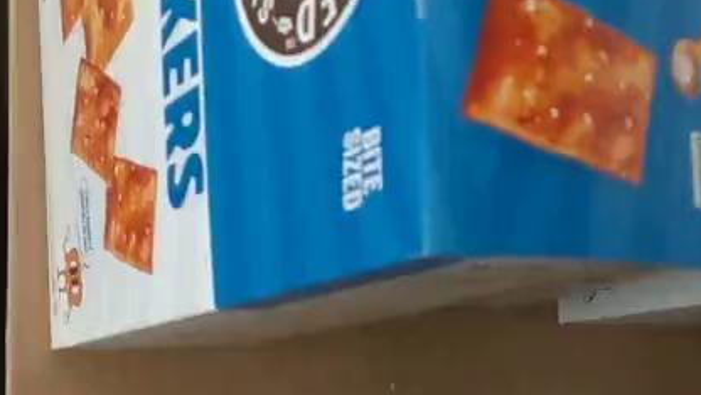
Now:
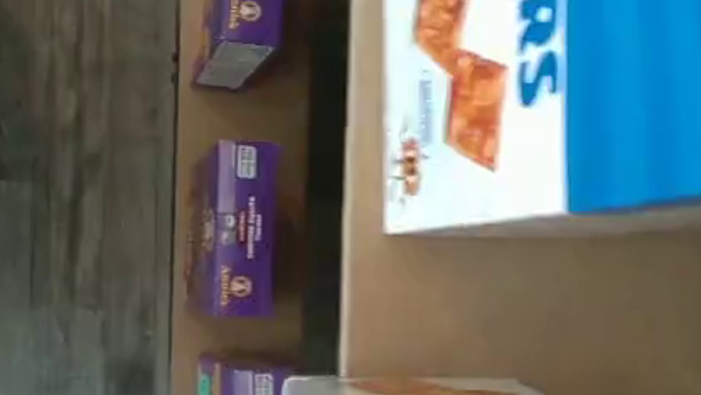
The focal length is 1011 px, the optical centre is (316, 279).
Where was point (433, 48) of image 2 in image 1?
[90, 156]
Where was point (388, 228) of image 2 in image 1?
[55, 344]
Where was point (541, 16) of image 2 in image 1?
[184, 120]
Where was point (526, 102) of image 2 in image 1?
[176, 203]
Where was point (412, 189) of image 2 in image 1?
[75, 300]
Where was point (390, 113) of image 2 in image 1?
[52, 225]
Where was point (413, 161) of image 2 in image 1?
[76, 271]
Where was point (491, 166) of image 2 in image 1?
[147, 269]
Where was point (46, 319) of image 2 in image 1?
out of view
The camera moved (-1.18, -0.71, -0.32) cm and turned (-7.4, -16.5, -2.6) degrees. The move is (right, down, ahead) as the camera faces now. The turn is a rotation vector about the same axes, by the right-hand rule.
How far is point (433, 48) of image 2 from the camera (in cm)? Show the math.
In image 1: (90, 156)
Lens distortion: small
Without the rotation = (90, 156) rotated by (7.4, 16.5, 2.6) degrees = (392, 20)
Disparity in x = 392 - 433 = -41 px
Pixels from centre = 392 - 316 = 76 px
Depth = (focal length * move right - pixels from centre * move ahead) / disparity = (1011 * (-1.18) - 76 * (-0.32)) / (-41) = (-1192.98 - (-24.32)) / (-41) = -1168.66 / (-41) = 28.5 cm
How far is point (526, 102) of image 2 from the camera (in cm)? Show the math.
In image 1: (176, 203)
Lens distortion: small
Without the rotation = (176, 203) rotated by (7.4, 16.5, 2.6) degrees = (476, 69)
Disparity in x = 476 - 526 = -50 px
Pixels from centre = 476 - 316 = 160 px
Depth = (focal length * move right - pixels from centre * move ahead) / disparity = (1011 * (-1.18) - 160 * (-0.32)) / (-50) = (-1192.98 - (-51.2)) / (-50) = -1141.78 / (-50) = 22.8 cm
